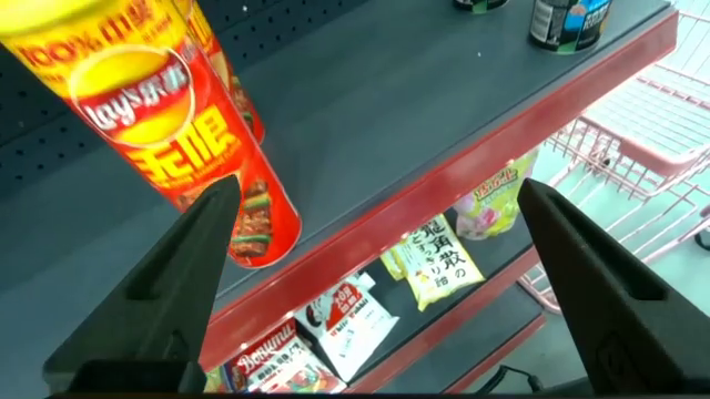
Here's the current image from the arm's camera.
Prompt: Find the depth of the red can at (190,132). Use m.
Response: The depth is 0.183 m.

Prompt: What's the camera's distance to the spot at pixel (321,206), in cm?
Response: 30.1 cm.

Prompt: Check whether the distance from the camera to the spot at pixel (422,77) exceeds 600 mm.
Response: No.

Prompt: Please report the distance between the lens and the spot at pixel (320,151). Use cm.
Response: The spot at pixel (320,151) sits about 34.1 cm away.

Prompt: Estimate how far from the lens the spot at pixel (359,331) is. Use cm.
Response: Somewhere near 61.9 cm.

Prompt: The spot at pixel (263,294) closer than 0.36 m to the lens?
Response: Yes.

